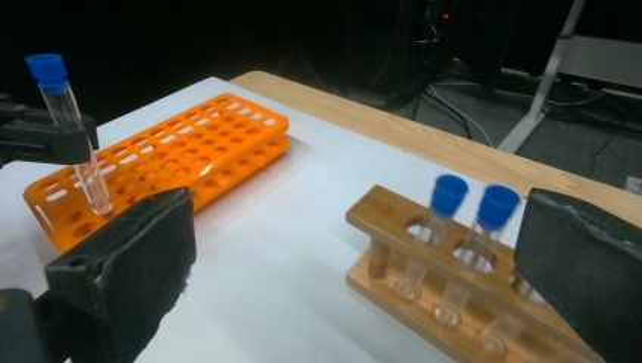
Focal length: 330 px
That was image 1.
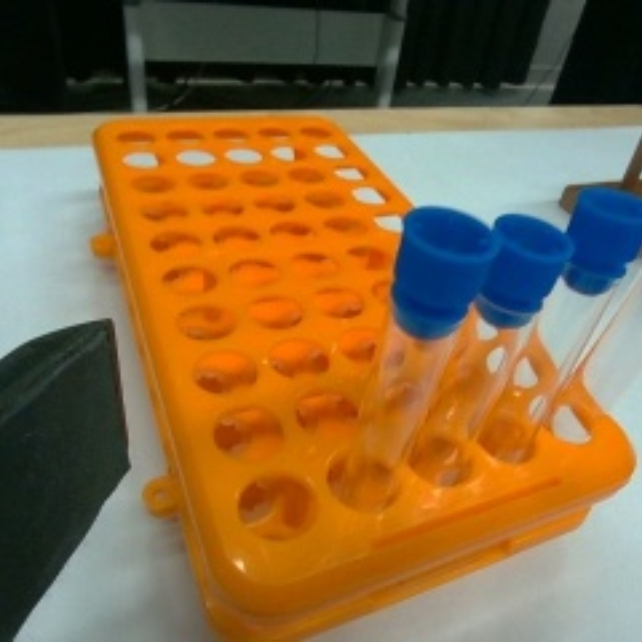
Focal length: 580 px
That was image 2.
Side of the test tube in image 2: right.
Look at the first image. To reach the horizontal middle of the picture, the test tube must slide right.
